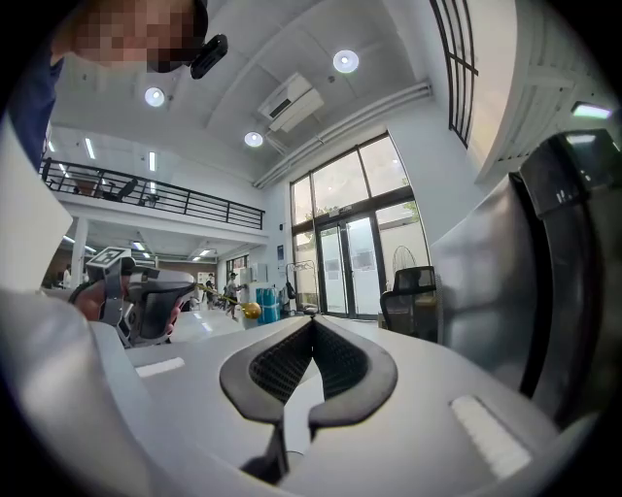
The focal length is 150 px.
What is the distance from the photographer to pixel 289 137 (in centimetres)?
413.0

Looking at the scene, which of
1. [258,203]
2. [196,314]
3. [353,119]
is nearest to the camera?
[196,314]

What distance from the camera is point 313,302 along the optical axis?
12.695ft

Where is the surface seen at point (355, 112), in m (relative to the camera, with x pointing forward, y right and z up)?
(2.982, 1.103, 3.501)

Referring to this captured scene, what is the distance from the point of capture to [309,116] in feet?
11.62

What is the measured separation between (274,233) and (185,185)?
3.18 metres

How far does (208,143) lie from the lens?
3776mm

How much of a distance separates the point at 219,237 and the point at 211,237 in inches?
8.74

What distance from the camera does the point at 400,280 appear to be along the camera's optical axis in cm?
88.2

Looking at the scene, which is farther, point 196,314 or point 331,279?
point 331,279

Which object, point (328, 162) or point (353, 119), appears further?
point (328, 162)

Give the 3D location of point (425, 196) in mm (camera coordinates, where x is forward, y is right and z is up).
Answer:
(2236, 2053, 897)

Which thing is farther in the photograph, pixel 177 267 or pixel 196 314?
pixel 177 267

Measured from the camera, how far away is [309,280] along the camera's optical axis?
4.03 meters

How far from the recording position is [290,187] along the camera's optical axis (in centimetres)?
502.6

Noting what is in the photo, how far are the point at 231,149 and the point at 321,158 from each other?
11.105ft

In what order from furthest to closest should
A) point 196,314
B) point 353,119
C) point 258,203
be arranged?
point 258,203 > point 353,119 > point 196,314

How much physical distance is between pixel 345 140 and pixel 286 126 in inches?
66.17

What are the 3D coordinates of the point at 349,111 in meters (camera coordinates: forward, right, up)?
(3.085, 0.980, 3.637)

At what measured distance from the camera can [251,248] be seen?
555.7 centimetres

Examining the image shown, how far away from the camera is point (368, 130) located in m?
3.03

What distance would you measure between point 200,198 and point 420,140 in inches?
228.58

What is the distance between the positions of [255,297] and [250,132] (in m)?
4.82
